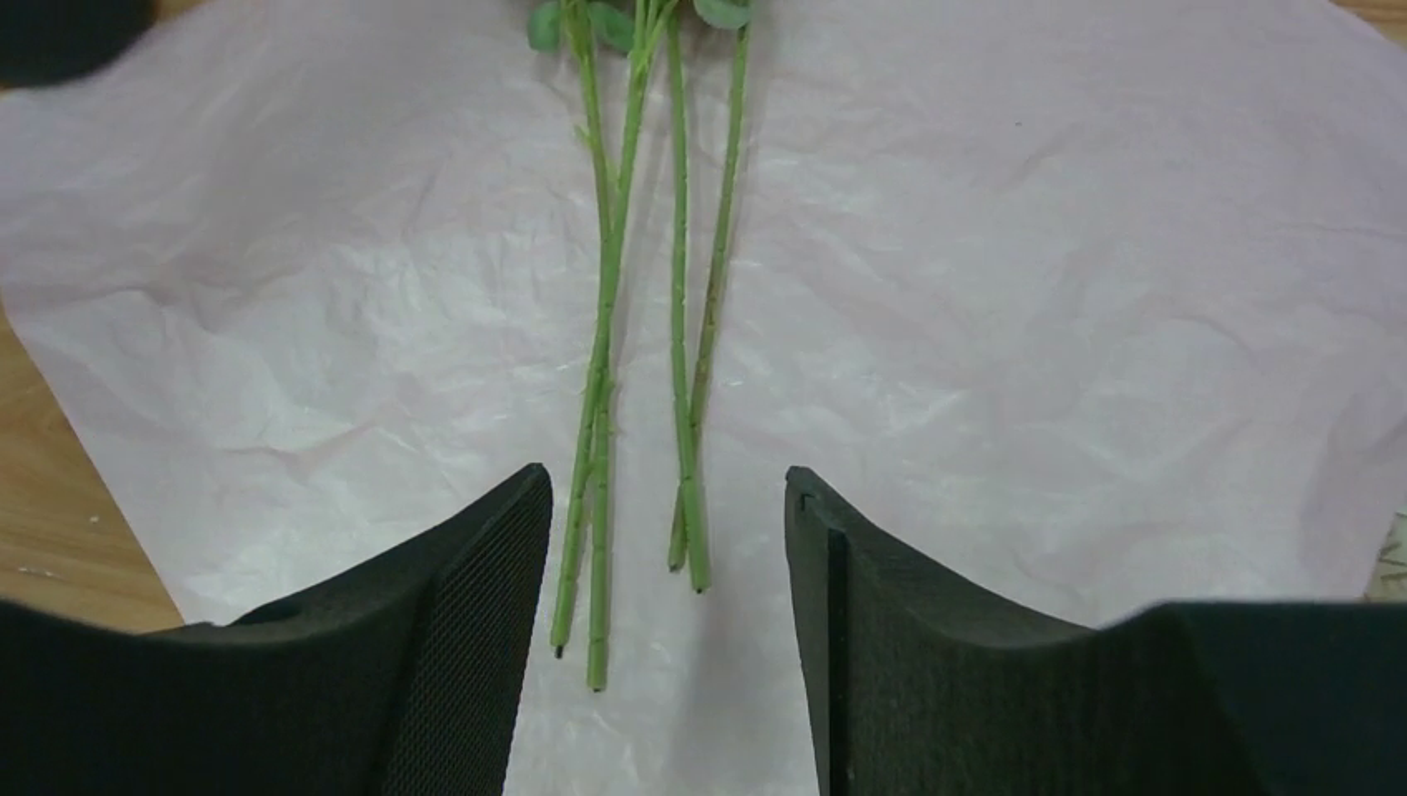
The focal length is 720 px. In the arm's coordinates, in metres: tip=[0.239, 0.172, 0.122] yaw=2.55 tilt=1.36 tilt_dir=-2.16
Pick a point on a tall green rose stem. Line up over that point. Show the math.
Tall green rose stem: pixel (686, 543)
Spot straight below the gripper: (693, 595)
Error right in the picture ≈ -0.002 m
Error up in the picture ≈ 0.018 m
Picture right, in the arm's axes = (cos(yaw), sin(yaw)) = (cos(2.55), sin(2.55)) = (-0.830, 0.558)
Picture up, in the arm's axes = (-sin(yaw), cos(yaw)) = (-0.558, -0.830)
Move = error right · picture right + error up · picture up = -0.002 · (-0.830, 0.558) + 0.018 · (-0.558, -0.830) = (-0.008, -0.016) m
Target = tip + move = (0.239, 0.172) + (-0.008, -0.016) = (0.231, 0.156) m
Distance to move = √((-0.008)² + (-0.016)²) = 0.018 m
Lined up before moving (within 0.02 m)? 0.018 < 0.02, so yes
